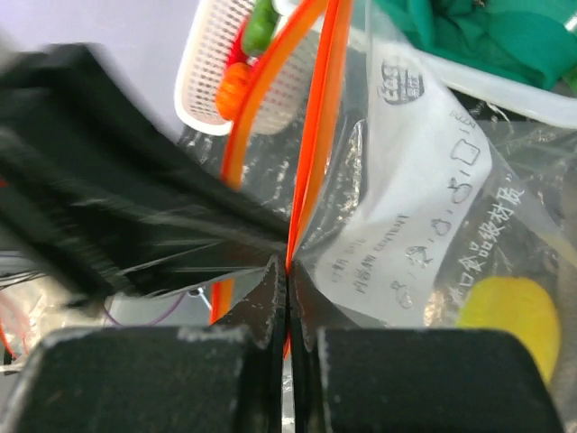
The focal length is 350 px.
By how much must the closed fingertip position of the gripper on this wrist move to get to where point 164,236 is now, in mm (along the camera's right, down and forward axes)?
(-53, -12, 2)

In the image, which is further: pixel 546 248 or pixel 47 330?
pixel 47 330

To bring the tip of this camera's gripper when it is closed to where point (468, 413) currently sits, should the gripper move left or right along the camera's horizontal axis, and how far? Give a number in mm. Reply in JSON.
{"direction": "right", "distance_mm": 17}

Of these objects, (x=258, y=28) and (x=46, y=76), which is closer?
(x=46, y=76)

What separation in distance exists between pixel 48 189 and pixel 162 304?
0.580m

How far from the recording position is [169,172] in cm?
14.8

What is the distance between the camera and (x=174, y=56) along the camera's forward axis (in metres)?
0.692

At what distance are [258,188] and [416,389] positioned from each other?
1.571 ft

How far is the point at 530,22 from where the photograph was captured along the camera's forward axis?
0.713 feet

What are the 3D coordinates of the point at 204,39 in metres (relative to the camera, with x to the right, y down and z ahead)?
(-0.137, -0.283, 0.547)

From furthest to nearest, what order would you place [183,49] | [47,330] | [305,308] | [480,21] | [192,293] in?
[47,330] → [183,49] → [192,293] → [480,21] → [305,308]

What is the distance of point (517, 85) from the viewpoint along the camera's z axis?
0.180 metres

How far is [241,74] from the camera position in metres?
0.466

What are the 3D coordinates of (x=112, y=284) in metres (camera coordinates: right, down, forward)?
(-0.081, 0.029, 0.157)

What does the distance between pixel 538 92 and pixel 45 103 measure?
0.214 m

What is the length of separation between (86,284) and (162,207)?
54 mm

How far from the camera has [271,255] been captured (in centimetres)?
16.1

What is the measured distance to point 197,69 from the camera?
0.558 meters

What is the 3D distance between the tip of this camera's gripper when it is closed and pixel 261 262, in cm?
1.8

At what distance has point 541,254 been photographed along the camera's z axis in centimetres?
22.7

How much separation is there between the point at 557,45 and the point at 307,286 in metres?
0.224

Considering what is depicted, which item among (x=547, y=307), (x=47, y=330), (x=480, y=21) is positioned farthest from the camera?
(x=47, y=330)

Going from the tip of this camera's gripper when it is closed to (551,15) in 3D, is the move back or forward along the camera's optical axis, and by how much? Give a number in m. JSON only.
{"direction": "forward", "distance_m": 0.061}

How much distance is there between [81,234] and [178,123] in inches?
26.73

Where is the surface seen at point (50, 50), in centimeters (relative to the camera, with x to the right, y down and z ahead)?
(-9.0, -6.4, 13.1)

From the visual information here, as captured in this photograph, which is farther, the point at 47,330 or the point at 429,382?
the point at 47,330

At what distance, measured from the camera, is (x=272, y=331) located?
74 mm
